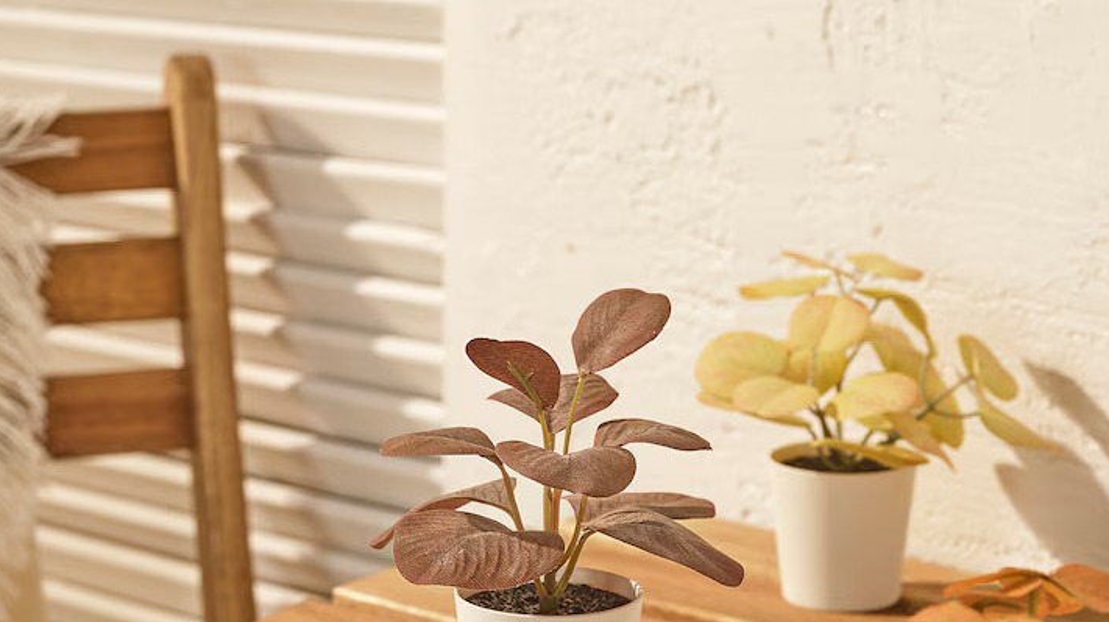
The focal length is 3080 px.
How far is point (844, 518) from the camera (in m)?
1.203
